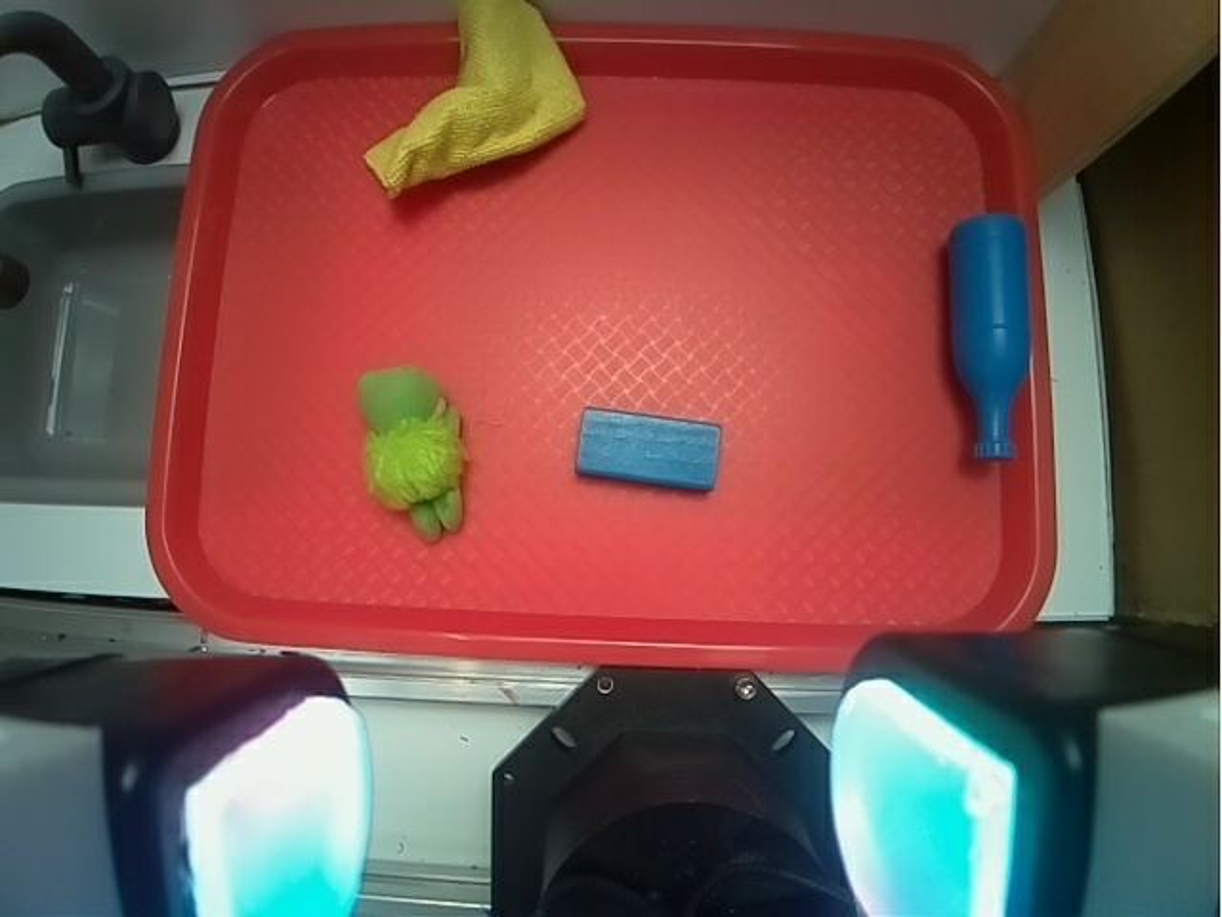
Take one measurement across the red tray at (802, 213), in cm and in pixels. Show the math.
Actual size ≈ 42.3 cm
Opposite edges: (169, 329), (1047, 361)
Size in the image = √((1047 − 169)² + (361 − 329)²) = 879 px
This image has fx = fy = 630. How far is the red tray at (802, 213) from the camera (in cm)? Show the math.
Distance = focal length × actual size ÷ size in the image = 630 × 42.3 ÷ 879 = 30.3 cm
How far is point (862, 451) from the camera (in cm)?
30.1
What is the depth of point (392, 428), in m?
0.28
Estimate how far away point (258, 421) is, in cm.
30.6
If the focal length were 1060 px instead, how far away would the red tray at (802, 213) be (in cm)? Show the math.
Distance = focal length × actual size ÷ size in the image = 1060 × 42.3 ÷ 879 = 51.0 cm
